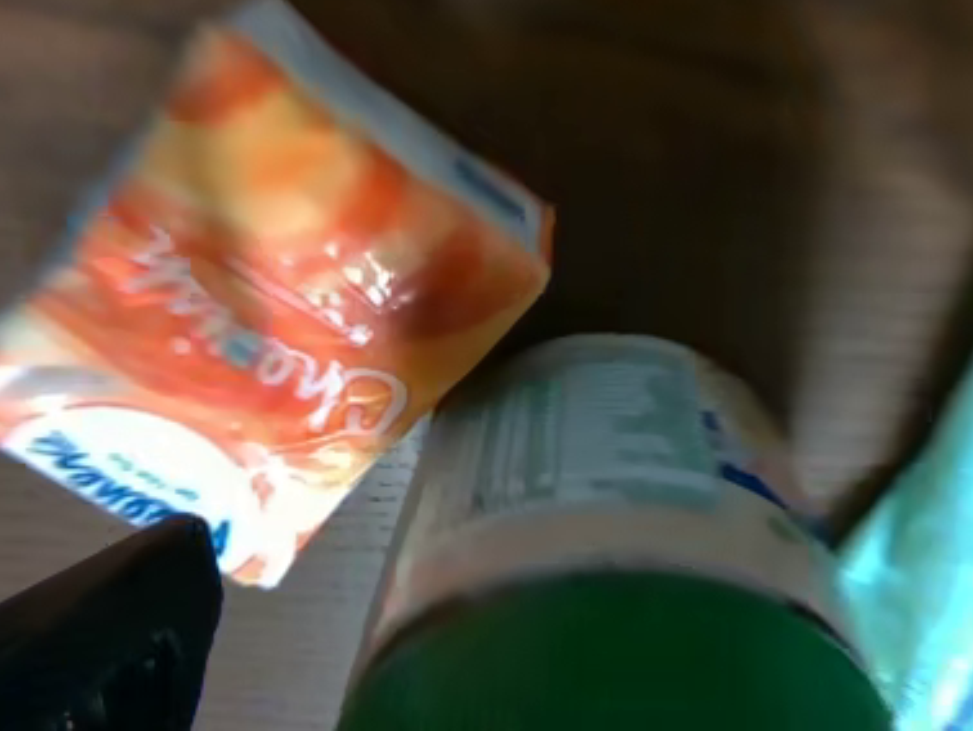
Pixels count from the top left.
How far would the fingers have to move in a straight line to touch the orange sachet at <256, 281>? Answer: roughly 5.7 cm
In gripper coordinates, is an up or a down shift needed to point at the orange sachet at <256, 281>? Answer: up
